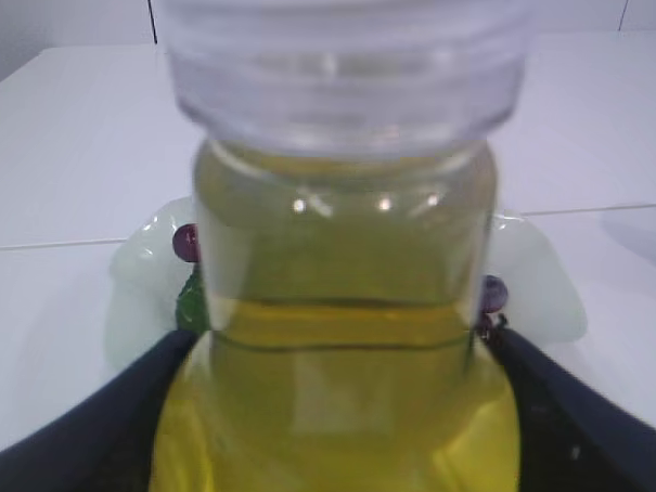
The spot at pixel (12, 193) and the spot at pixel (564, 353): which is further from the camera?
spot at pixel (12, 193)

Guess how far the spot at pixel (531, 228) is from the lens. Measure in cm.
38.9

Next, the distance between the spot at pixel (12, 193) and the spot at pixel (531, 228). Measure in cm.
40.7

